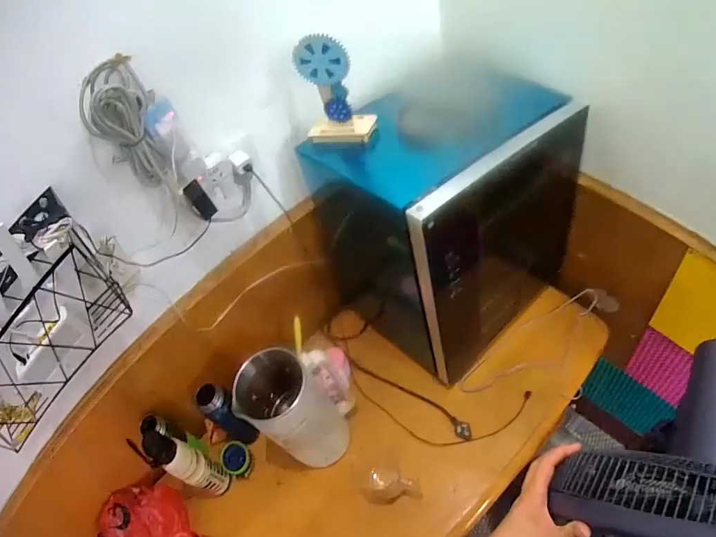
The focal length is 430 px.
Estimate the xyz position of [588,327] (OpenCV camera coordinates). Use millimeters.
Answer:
(512, 126, 854)

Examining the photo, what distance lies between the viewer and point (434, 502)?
724 millimetres

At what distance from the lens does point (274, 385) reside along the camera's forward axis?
0.750 meters

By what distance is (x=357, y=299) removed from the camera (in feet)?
3.404

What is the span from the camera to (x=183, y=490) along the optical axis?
0.823 m

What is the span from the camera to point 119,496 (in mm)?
799

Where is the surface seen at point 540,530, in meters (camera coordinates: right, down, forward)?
(0.150, 0.232, 0.301)

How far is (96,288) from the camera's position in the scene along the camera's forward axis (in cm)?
63.6

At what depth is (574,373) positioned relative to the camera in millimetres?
800

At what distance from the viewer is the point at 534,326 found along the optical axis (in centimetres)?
88.4

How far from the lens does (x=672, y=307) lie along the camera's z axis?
705 mm

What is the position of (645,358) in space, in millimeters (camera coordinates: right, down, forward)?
(694, 210, 858)
